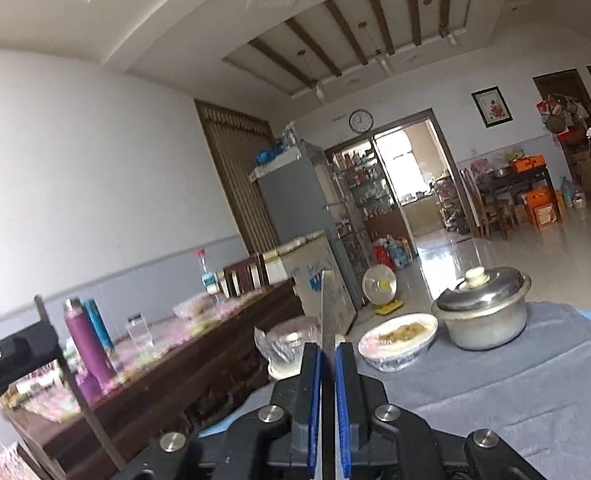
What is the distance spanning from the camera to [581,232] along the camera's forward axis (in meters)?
2.254

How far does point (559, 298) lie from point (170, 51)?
334.4cm

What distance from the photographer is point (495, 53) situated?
3506 mm

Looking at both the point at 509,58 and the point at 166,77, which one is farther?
the point at 509,58

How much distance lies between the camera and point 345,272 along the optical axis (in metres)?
3.006

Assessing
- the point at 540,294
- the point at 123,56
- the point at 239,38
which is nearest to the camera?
the point at 540,294

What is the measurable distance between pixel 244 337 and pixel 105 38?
2221 millimetres

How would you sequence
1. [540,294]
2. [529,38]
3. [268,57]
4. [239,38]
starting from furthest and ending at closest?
[529,38] > [268,57] > [239,38] > [540,294]

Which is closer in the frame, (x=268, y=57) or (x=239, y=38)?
(x=239, y=38)

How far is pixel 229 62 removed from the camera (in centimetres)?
267.1

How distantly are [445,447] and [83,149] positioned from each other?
2107 millimetres

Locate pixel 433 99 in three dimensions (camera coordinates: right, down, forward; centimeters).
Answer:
(200.0, -215.3, 408.3)

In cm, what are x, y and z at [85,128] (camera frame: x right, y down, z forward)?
(-134.4, -73.5, 160.4)

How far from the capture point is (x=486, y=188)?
3.604 metres

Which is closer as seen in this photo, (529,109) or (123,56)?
(123,56)

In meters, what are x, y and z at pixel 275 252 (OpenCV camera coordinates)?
(-0.125, 0.075, 1.961)

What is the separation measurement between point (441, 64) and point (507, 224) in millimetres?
2586

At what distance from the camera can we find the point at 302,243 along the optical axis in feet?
7.662

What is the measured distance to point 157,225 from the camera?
1989 millimetres

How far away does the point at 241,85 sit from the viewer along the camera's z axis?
3205 mm

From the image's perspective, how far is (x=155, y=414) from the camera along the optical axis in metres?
0.513

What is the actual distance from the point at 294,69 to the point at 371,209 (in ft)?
7.978

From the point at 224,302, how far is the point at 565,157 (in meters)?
5.021
